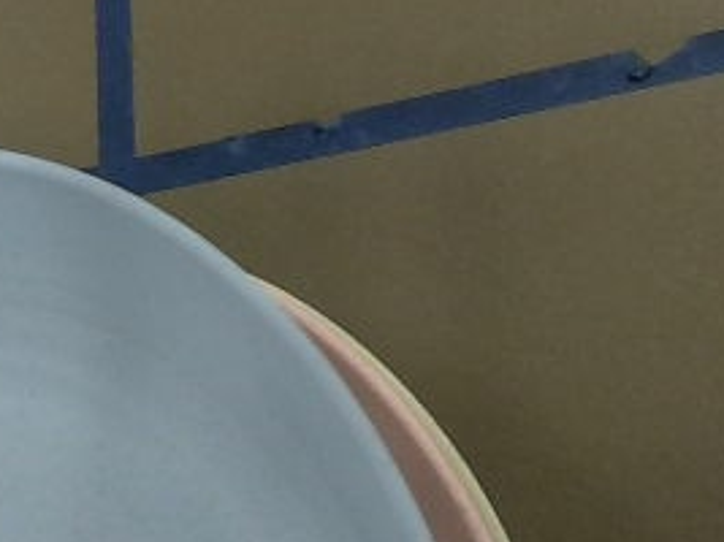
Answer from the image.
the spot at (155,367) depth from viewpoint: 0.213 m.
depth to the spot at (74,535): 0.215 m.
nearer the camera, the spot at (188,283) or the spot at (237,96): The spot at (188,283).
